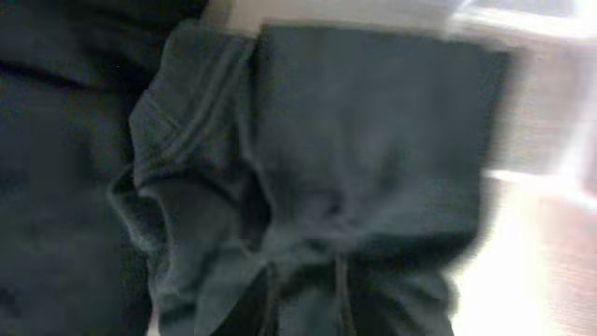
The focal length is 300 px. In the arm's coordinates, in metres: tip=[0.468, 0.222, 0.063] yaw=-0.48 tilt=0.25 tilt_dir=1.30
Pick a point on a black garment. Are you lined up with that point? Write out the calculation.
Black garment: pixel (295, 191)
Going straight down, the gripper lands at: (300, 229)
Offset right in the picture ≈ -0.003 m
Offset up in the picture ≈ 0.017 m
Picture right, in the arm's axes = (cos(yaw), sin(yaw)) = (cos(-0.48), sin(-0.48)) = (0.887, -0.462)
Picture up, in the arm's axes = (-sin(yaw), cos(yaw)) = (0.462, 0.887)
Move = offset right * picture right + offset up * picture up = -0.003 * (0.887, -0.462) + 0.017 * (0.462, 0.887) = (0.005, 0.016) m
Goal = tip + move = (0.468, 0.222) + (0.005, 0.016) = (0.473, 0.238) m
Distance to move = sqrt(0.005^2 + 0.016^2) = 0.017 m
Lined up (within 0.02 m)? 0.017 < 0.02, so yes
